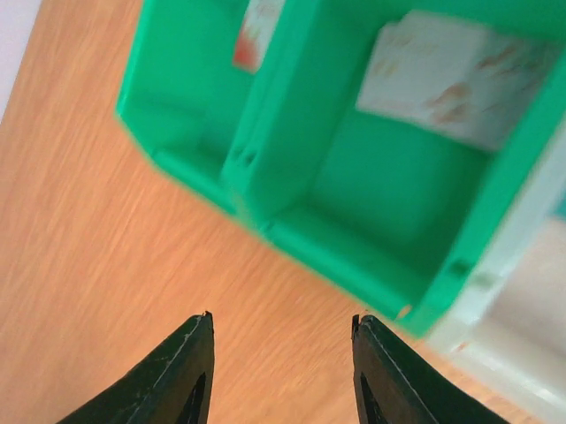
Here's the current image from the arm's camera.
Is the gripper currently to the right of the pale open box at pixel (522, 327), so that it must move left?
nope
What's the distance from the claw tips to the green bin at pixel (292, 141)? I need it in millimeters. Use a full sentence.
The Euclidean distance from the gripper fingertips to the green bin at pixel (292, 141) is 127 millimeters.
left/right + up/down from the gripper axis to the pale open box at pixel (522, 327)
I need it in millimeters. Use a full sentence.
In the end effector's frame, pointing the fingers straight at the pale open box at pixel (522, 327) calls for a shift of 131 millimeters to the right and 68 millimeters down.
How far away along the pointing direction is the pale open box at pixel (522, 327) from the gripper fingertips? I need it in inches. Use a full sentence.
Counting only the direction the gripper points, the pale open box at pixel (522, 327) is ahead of the jaw tips by 2.8 inches.
